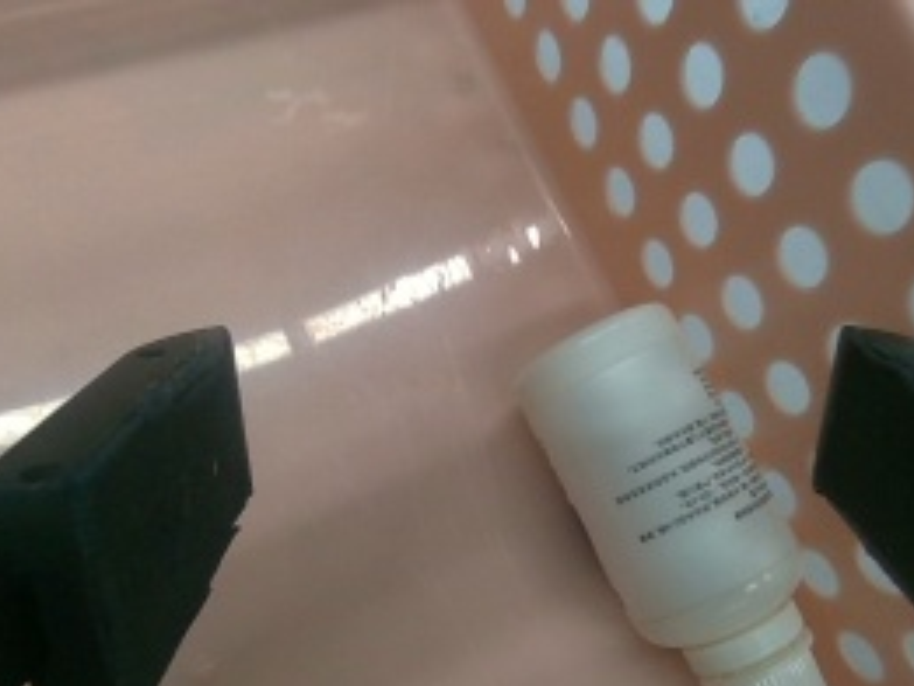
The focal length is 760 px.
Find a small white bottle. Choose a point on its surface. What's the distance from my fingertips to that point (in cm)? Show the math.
Where the fingertips would meet: at (527, 387), depth ≈ 10.8 cm
Small white bottle: at (677, 484), depth ≈ 11.7 cm
Ahead = object depth - fingertip depth = 11.7 - 10.8 = 0.9 cm
Right of the fingertips ≈ 2.3 cm
Down from the fingertips ≈ 1.4 cm
Straight-line distance = sqrt(ahead^2 + right^2 + down^2) = sqrt(0.9^2 + 2.3^2 + 1.4^2) = 2.8 cm
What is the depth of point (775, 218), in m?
0.106
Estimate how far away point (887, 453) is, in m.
0.082
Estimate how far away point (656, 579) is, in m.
0.120
